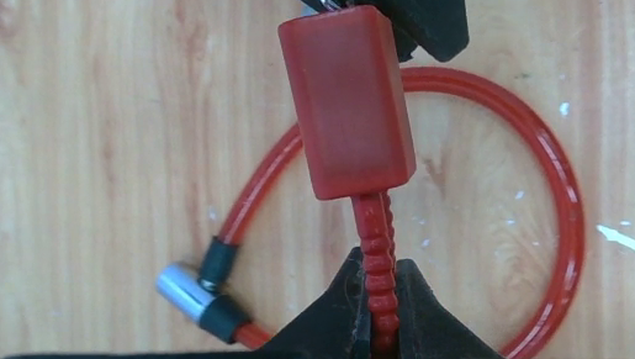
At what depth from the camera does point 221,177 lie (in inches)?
13.60

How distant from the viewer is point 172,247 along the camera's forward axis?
1.192ft

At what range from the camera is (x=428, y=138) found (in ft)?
0.91

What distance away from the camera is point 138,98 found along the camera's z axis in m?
0.38

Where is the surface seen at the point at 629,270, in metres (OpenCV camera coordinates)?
(0.143, 0.042, 0.226)

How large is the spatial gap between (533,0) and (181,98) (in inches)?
8.88

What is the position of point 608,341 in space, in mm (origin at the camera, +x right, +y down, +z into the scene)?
(136, 75, 229)

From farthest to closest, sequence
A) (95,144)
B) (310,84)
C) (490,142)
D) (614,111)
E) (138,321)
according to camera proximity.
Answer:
(95,144)
(138,321)
(490,142)
(614,111)
(310,84)

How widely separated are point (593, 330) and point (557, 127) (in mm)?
98

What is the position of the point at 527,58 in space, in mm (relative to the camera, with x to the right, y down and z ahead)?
(104, -60, 254)

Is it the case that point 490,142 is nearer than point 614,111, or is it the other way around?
point 614,111

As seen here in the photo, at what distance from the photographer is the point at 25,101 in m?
0.44

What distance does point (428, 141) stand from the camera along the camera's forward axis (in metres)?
0.28

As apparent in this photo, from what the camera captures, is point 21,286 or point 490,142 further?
point 21,286

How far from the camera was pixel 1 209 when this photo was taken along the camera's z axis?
0.45 metres

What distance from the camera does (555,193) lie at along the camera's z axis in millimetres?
237

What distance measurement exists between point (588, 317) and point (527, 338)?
0.03 metres

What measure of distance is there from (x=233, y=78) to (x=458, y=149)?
5.97 inches

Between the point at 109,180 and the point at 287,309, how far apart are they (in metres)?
0.17

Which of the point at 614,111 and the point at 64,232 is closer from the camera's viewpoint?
the point at 614,111

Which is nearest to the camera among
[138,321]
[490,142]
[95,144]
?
[490,142]

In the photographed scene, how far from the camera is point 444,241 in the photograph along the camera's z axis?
27.1 centimetres

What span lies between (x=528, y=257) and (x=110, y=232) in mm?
284
